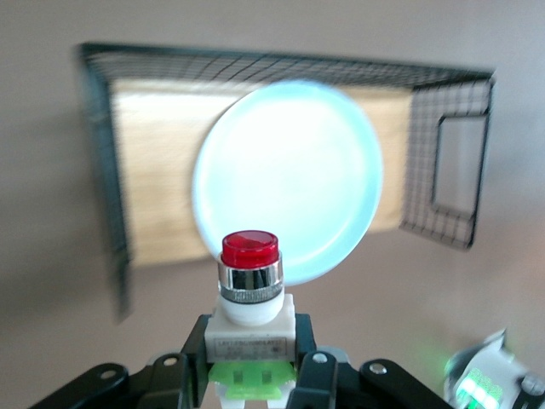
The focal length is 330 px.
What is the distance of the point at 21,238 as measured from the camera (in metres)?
0.387

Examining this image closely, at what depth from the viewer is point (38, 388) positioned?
17.02 inches

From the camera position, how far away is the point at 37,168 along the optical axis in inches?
14.85

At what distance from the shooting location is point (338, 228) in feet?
1.194

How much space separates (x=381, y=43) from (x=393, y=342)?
1.829 ft

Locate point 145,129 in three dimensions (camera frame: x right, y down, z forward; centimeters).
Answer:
(-11.0, -6.7, 27.8)

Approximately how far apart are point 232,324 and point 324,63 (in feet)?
0.734

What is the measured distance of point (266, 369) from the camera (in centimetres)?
14.0

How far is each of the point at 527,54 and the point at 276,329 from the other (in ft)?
2.519

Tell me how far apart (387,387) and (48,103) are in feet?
1.409

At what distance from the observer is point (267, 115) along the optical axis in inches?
12.13

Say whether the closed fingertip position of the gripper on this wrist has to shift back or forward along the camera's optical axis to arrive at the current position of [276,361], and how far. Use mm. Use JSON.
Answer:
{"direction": "back", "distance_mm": 25}

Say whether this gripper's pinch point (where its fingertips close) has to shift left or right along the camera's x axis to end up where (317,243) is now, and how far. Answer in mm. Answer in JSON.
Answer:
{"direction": "right", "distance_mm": 56}

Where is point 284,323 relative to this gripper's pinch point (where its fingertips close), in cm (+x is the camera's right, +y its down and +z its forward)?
(1.4, -1.3, -2.3)

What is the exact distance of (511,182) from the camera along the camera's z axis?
2.278ft

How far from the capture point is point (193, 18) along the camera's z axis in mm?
402

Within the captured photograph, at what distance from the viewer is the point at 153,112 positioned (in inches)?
10.90

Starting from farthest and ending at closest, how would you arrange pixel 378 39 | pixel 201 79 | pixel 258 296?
pixel 378 39 → pixel 201 79 → pixel 258 296

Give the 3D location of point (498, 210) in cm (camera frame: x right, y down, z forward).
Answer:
(47.7, 0.4, 69.8)

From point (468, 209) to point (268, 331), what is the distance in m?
0.648

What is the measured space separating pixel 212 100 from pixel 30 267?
0.312 metres

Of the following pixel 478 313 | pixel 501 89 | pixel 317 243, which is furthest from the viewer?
pixel 478 313

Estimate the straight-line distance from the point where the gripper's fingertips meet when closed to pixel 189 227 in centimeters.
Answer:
17.0

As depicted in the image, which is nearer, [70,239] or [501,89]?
[70,239]

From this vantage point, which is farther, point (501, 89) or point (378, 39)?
point (501, 89)

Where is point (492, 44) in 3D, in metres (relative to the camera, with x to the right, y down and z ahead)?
(0.391, -0.294, 0.589)

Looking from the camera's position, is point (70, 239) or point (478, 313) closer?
point (70, 239)
